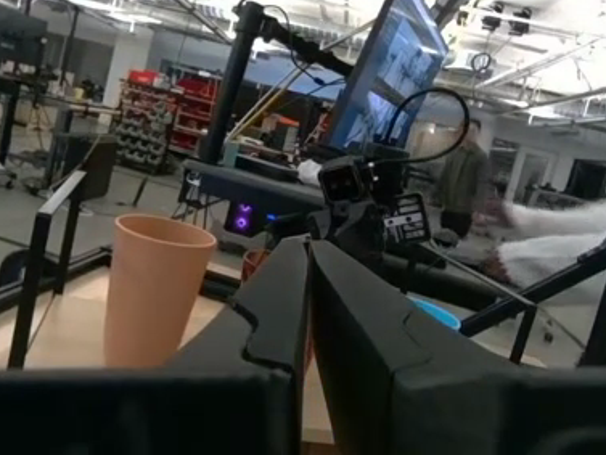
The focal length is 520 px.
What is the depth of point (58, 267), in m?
0.576
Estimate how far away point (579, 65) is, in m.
4.282
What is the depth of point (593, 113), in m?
4.354
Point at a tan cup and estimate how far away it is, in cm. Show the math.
Pixel: (164, 246)
Opposite edges: (110, 289), (194, 298)
Span in the image = sqrt((194 - 110)^2 + (298 - 289)^2) = 84 px
Physical span: about 7.0 cm
Depth = focal length * physical span / span in the image = 520 * 7.0 / 84 = 43.3 cm
